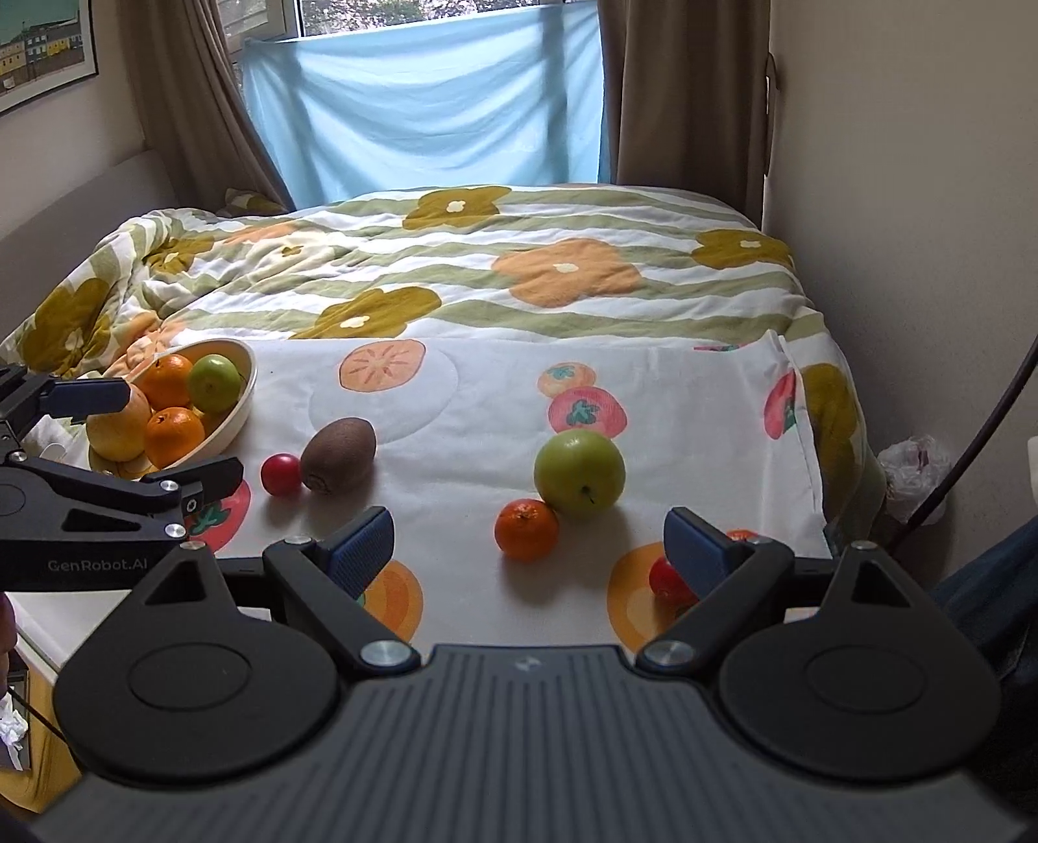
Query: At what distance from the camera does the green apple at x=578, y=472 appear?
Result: Approx. 10.7 inches.
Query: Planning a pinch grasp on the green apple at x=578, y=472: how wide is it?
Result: Approx. 2.1 inches.
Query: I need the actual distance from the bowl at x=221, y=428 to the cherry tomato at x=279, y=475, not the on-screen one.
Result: Approx. 2.9 inches.
